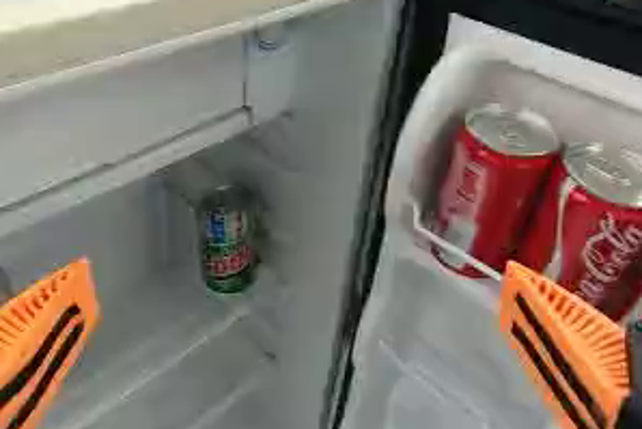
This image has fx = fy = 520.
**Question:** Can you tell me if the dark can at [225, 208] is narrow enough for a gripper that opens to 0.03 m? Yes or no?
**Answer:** no

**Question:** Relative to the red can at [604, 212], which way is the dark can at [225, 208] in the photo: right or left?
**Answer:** left

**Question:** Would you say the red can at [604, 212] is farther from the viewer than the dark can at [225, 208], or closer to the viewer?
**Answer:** closer

